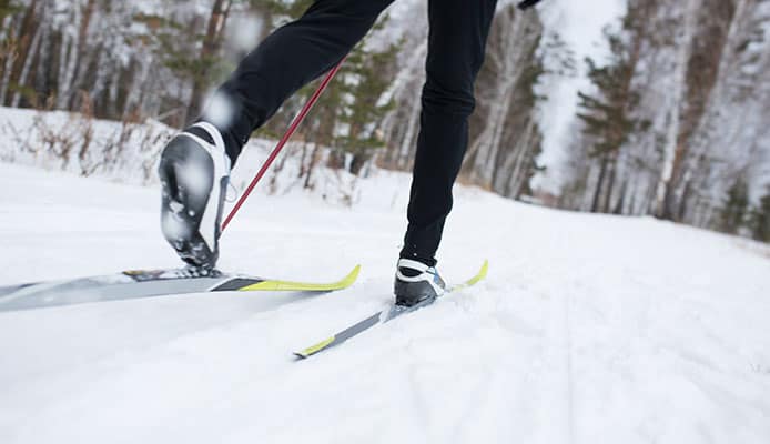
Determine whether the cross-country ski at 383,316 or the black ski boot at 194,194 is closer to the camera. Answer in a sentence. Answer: The black ski boot is in front.
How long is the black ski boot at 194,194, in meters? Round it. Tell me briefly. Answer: 0.3 meters or so.
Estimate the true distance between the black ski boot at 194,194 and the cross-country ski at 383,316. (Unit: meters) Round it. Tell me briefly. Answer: Just about 0.7 meters.
